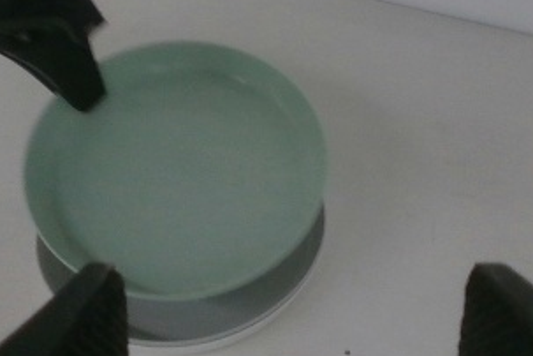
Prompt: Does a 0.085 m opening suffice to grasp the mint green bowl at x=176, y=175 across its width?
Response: No

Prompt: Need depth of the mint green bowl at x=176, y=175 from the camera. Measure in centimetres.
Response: 52.5 cm

